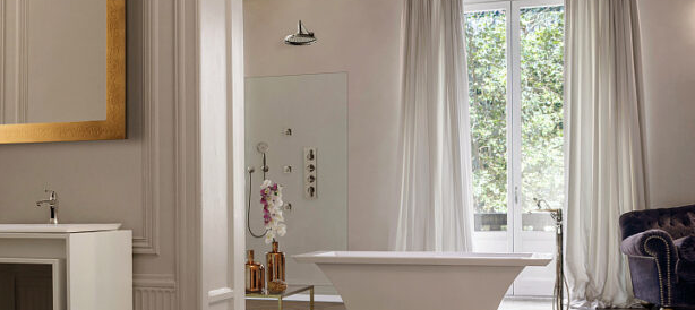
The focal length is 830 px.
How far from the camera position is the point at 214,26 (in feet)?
13.2

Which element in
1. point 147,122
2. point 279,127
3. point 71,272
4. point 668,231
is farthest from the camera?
point 279,127

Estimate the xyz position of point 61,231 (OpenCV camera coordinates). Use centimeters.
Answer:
(-119, 32, 335)

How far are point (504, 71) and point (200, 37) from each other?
14.3ft

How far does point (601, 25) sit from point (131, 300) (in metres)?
4.88

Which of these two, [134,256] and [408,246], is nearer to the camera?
[134,256]

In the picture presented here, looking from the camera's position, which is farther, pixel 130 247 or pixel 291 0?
pixel 291 0

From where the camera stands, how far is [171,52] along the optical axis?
12.7 ft

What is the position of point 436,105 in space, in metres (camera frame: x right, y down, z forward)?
(0.78, -0.43, 7.44)

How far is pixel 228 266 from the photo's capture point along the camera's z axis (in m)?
4.11

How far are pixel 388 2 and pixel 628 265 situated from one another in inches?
120

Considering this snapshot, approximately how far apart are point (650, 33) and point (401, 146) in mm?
2250

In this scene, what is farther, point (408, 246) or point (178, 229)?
point (408, 246)

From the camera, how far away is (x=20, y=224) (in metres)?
4.01

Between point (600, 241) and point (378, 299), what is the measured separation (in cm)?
237

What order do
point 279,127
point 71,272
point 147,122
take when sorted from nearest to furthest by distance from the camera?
point 71,272 → point 147,122 → point 279,127

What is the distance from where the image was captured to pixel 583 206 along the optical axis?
7.11 m

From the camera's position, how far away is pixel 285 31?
792 cm

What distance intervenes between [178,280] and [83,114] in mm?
946

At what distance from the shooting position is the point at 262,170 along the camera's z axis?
25.9 feet

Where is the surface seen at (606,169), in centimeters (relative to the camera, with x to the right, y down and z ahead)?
(211, 12, 704)

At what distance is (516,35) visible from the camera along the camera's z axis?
762 centimetres

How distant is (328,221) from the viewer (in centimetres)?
771
